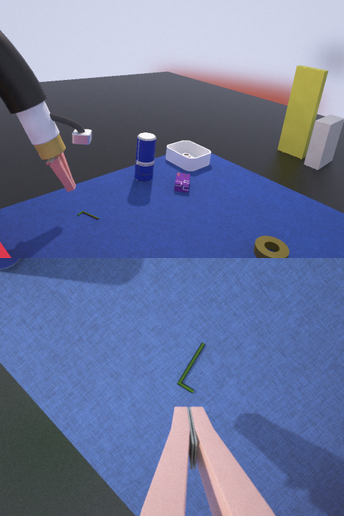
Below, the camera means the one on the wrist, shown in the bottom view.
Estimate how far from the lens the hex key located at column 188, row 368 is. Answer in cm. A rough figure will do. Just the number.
17

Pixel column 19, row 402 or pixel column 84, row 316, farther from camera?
pixel column 19, row 402

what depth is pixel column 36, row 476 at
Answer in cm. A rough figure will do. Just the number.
102

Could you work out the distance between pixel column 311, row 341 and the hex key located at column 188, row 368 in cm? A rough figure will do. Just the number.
13

